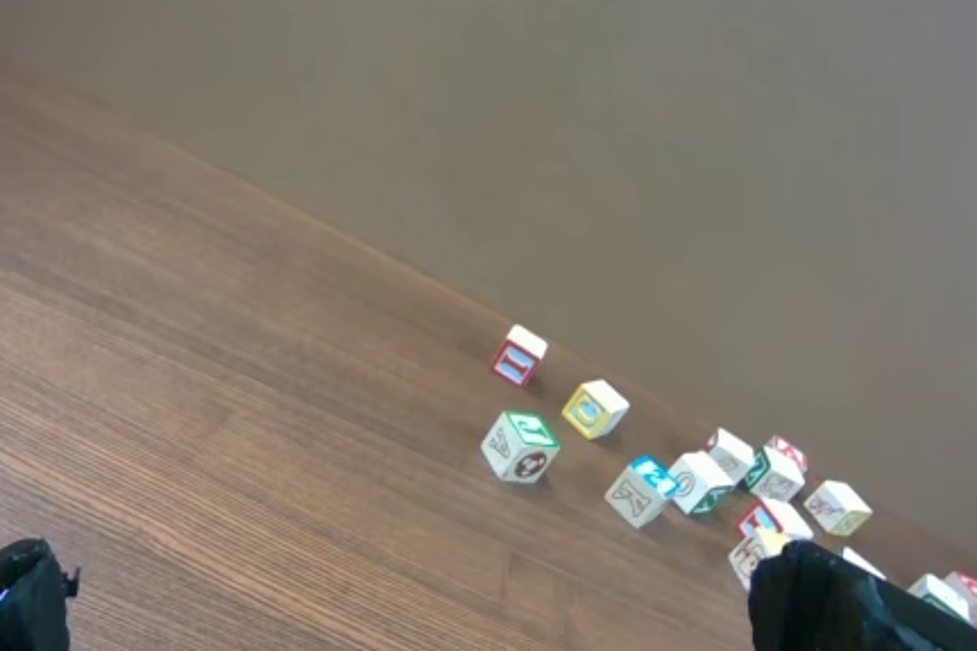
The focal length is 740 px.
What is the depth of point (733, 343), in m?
0.621
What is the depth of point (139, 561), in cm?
28.3
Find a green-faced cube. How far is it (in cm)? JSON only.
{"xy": [520, 443], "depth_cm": 42.7}
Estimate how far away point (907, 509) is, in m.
0.662
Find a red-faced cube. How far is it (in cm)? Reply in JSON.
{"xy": [524, 348], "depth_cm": 53.2}
